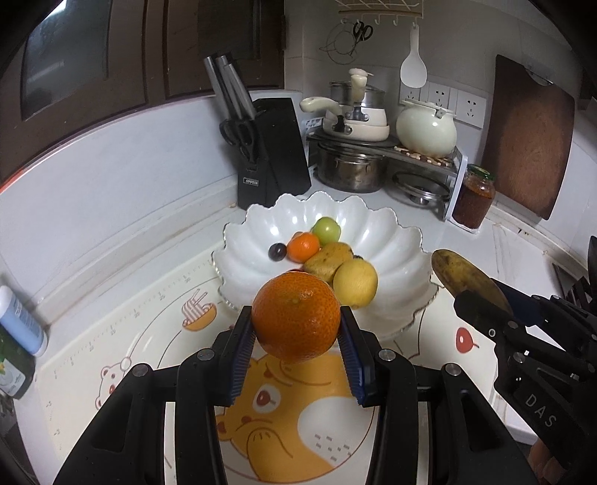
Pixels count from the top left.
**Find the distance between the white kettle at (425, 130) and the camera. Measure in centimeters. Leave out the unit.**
39.9

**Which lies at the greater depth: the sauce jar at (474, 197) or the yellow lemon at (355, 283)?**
sauce jar

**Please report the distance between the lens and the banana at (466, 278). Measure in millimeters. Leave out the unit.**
121

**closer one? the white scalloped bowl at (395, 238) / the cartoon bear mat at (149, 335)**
cartoon bear mat

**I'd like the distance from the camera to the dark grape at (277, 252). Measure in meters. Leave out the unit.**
0.332

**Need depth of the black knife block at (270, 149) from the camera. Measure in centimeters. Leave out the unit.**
38.2

